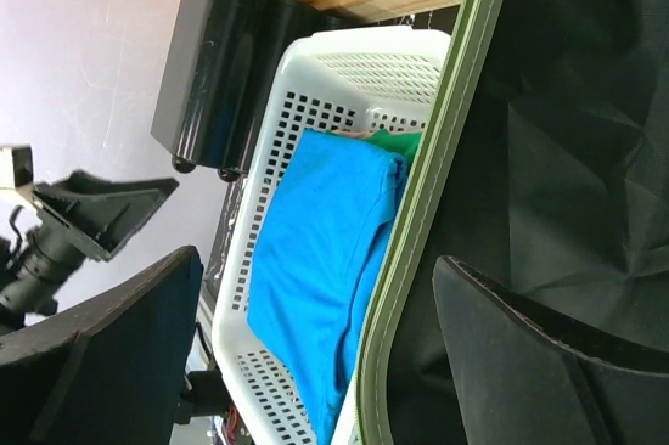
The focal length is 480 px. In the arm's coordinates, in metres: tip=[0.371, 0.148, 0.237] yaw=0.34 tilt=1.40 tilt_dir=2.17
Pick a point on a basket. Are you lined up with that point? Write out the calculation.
Basket: pixel (365, 79)
Going straight down, the gripper lands at: (635, 314)
Error right in the picture ≈ -0.163 m
Error up in the picture ≈ 0.239 m
Picture right, in the arm's axes = (cos(yaw), sin(yaw)) = (cos(0.34), sin(0.34)) = (0.943, 0.333)
Picture up, in the arm's axes = (-sin(yaw), cos(yaw)) = (-0.333, 0.943)
Move = error right × picture right + error up × picture up = -0.163 × (0.943, 0.333) + 0.239 × (-0.333, 0.943) = (-0.233, 0.171) m
Goal = tip + move = (0.371, 0.148) + (-0.233, 0.171) = (0.138, 0.319) m
Distance to move = √((-0.233)² + 0.171²) = 0.289 m
Lined up (within 0.02 m)? 0.289 ≥ 0.02, so no
